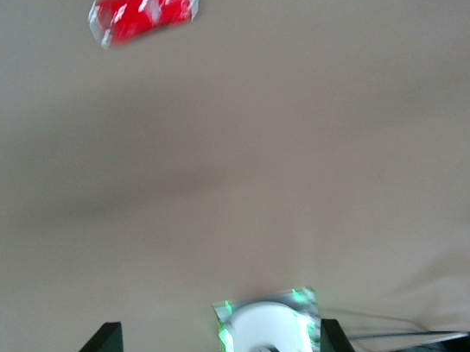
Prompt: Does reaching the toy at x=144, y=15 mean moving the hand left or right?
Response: left

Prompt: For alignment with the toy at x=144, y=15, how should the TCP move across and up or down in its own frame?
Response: 10.3 cm to the left, then 25.1 cm up

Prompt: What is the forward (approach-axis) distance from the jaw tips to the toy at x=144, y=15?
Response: 23.2 cm

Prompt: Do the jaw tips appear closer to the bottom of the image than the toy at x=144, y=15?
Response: yes

